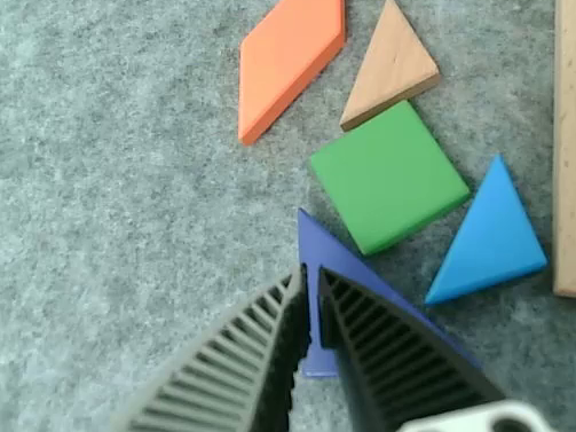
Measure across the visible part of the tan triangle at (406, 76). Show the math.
Real span ≈ 2.3 cm
Edge pixels: (363, 60), (430, 86)
Span in the image = √((430 − 363)² + (86 − 60)²) = 72 px
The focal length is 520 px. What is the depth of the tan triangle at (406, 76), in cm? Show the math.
Depth = focal length × real span ÷ span in the image = 520 × 2.3 ÷ 72 = 16.6 cm
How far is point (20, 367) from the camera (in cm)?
15.9
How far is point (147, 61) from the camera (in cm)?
18.3
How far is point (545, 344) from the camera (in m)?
0.142
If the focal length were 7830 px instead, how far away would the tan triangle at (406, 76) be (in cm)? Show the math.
Depth = focal length × real span ÷ span in the image = 7830 × 2.3 ÷ 72 = 250.1 cm
